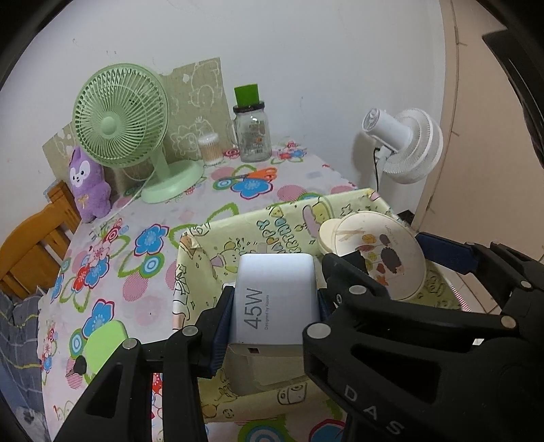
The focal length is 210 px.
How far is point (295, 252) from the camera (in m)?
0.222
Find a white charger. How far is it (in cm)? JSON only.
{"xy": [274, 306], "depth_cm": 9.9}
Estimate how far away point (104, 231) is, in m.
0.375
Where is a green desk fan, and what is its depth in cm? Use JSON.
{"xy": [121, 105], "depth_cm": 22.2}
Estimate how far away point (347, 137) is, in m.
0.681
